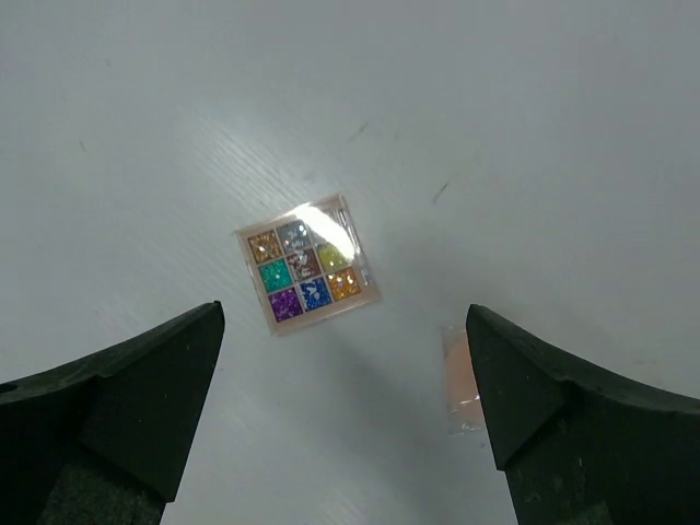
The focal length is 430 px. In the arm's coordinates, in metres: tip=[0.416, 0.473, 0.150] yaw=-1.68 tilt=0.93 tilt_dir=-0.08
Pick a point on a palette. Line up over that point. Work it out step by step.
Palette: pixel (304, 265)
Where the gripper would land: (359, 300)
Offset right in the image ≈ -0.035 m
Offset up in the image ≈ 0.021 m
Image right, in the arm's axes = (cos(yaw), sin(yaw)) = (cos(-1.68), sin(-1.68)) = (-0.109, -0.994)
Image up, in the arm's axes = (-sin(yaw), cos(yaw)) = (0.994, -0.109)
Move = offset right * image right + offset up * image up = -0.035 * (-0.109, -0.994) + 0.021 * (0.994, -0.109) = (0.025, 0.033) m
New position = tip + move = (0.416, 0.473) + (0.025, 0.033) = (0.441, 0.506) m
Distance to move = sqrt(0.025^2 + 0.033^2) = 0.041 m
Lined up before moving (within 0.02 m)? 0.041 >= 0.02, so no
